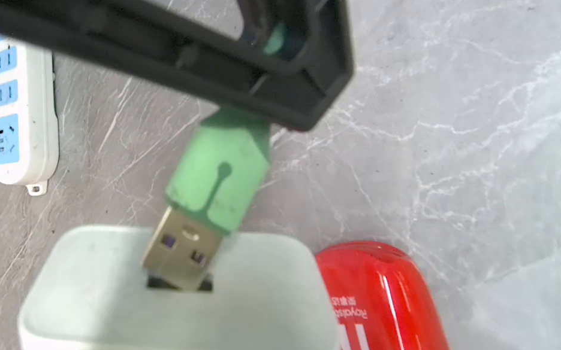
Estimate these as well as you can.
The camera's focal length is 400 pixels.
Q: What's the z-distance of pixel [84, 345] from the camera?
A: 0.061 m.
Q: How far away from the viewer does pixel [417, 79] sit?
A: 0.191 m.
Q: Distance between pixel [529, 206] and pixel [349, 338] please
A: 0.082 m.
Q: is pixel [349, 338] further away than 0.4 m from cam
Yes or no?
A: No.
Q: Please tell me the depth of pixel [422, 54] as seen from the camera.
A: 0.189 m.
